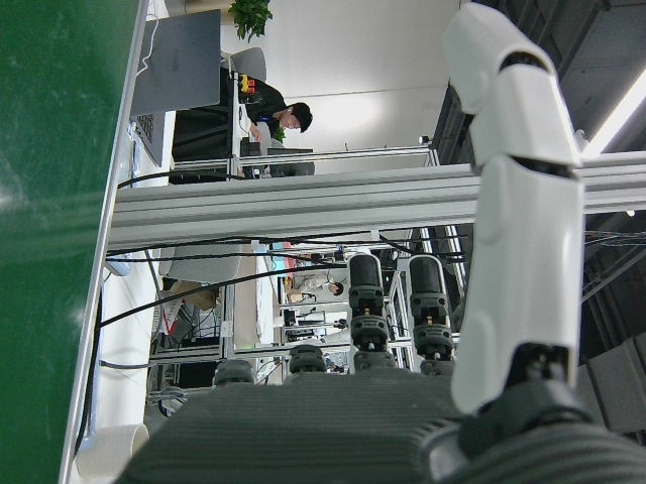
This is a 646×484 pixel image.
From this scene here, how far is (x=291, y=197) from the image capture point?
19.64 inches

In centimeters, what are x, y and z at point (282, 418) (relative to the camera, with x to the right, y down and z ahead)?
(-0.8, 3.1, 8.3)

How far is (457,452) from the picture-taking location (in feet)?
0.241

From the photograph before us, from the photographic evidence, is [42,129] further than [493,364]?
Yes

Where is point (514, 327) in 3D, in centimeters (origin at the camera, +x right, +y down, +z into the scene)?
(2.9, 1.2, 7.1)

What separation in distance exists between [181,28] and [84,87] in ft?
3.334

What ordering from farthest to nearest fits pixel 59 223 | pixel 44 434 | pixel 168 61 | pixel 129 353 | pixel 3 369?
pixel 168 61 > pixel 129 353 > pixel 59 223 > pixel 44 434 > pixel 3 369

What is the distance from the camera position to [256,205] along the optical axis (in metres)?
0.496

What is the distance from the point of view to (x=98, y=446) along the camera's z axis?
30.86 inches

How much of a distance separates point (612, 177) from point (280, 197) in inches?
14.14

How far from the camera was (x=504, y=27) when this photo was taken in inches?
3.69

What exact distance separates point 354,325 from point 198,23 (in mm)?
1190

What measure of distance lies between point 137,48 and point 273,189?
184 millimetres

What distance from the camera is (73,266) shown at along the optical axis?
0.285 metres

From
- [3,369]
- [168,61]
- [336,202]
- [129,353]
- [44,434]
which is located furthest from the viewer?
[168,61]

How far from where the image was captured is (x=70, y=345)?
274 millimetres

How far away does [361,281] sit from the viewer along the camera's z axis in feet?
0.774

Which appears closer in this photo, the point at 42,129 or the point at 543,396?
the point at 543,396

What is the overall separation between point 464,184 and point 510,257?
44.8 centimetres

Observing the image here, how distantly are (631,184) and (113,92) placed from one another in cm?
51.5

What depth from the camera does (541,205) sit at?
0.242 ft

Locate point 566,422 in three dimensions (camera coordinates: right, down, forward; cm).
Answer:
(3.3, 2.4, 6.4)
